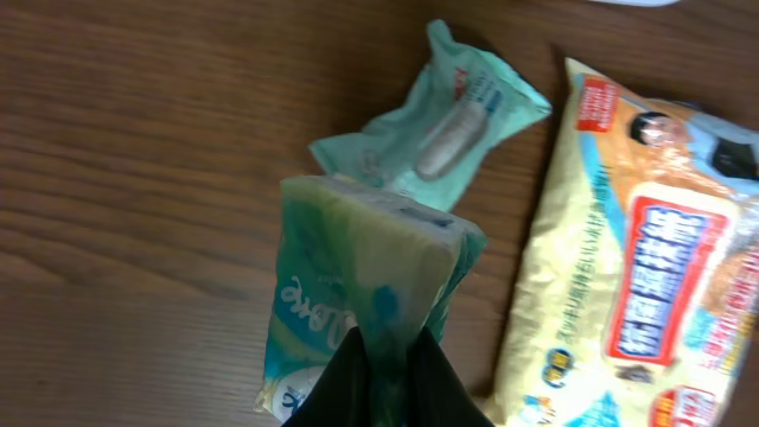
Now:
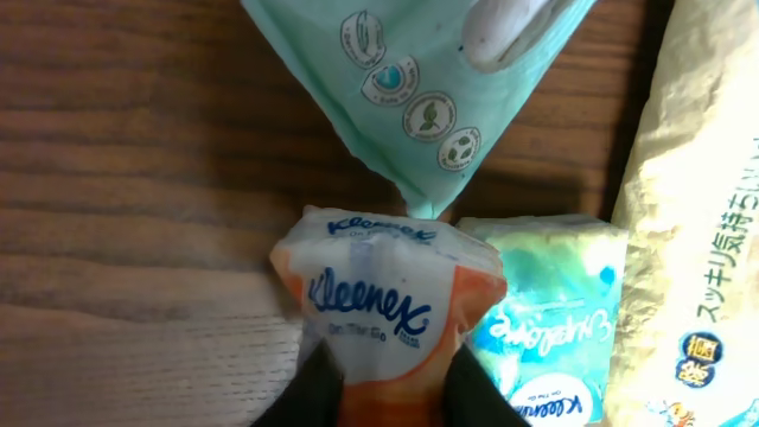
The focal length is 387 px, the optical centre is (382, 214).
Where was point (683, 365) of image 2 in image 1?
[548, 371]
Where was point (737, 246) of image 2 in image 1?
[581, 295]
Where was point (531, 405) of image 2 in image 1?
hidden
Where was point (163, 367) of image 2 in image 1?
[225, 327]
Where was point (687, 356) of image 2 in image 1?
[550, 365]
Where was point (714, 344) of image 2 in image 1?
[567, 358]
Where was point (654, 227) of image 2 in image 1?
[537, 279]
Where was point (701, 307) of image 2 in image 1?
[560, 333]
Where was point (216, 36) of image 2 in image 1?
[293, 142]
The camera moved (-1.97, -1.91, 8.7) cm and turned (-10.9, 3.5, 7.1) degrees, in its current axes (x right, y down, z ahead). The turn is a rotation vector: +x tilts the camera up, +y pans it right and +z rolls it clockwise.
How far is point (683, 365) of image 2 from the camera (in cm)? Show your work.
In image 1: (548, 371)
Lens distortion: small
With the camera's turn undone = (548, 371) rotated by (10.9, -3.5, -7.1) degrees = (525, 270)
Parallax in x = 525 - 683 = -158 px
Pixels from centre = 525 - 382 = 143 px
Depth = (focal length × move right - pixels from centre × move ahead) / parallax = (387 × (-1.97) - 143 × 8.7) / (-158) = (-762.39 - 1244.1) / (-158) = -2006.49 / (-158) = 12.7 cm
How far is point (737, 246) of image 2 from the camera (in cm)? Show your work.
In image 1: (581, 295)
Lens distortion: small
With the camera's turn undone = (581, 295) rotated by (10.9, -3.5, -7.1) degrees = (553, 197)
Parallax in x = 553 - 737 = -184 px
Pixels from centre = 553 - 382 = 171 px
Depth = (focal length × move right - pixels from centre × move ahead) / parallax = (387 × (-1.97) - 171 × 8.7) / (-184) = (-762.39 - 1487.7) / (-184) = -2250.09 / (-184) = 12.2 cm
